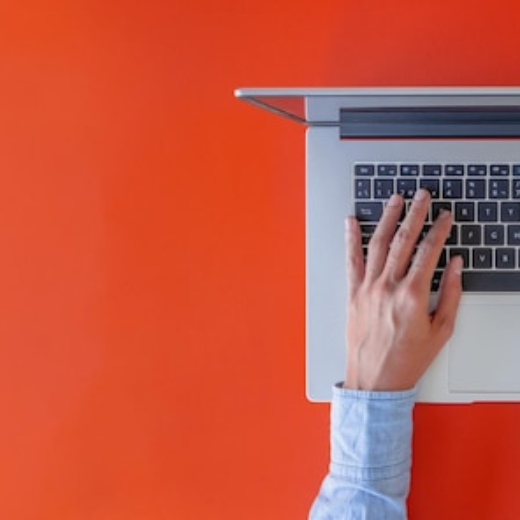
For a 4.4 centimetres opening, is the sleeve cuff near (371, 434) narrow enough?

No.

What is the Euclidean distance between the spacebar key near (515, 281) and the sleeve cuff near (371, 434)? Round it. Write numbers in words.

Seventeen centimetres.

